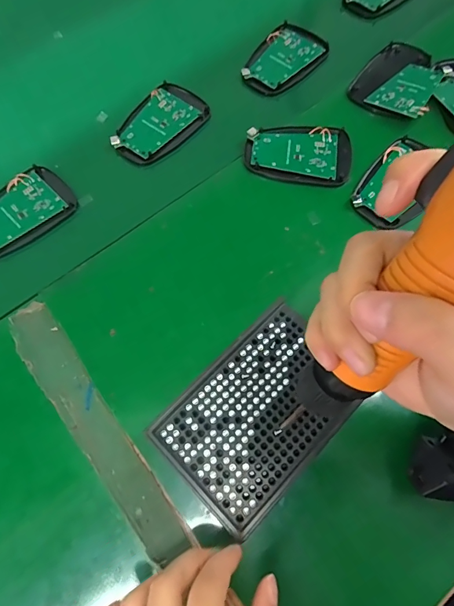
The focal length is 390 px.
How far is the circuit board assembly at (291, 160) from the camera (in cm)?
35.7
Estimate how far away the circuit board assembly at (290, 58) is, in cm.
40.9
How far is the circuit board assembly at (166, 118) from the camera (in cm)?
37.9
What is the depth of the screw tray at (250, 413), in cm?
27.0
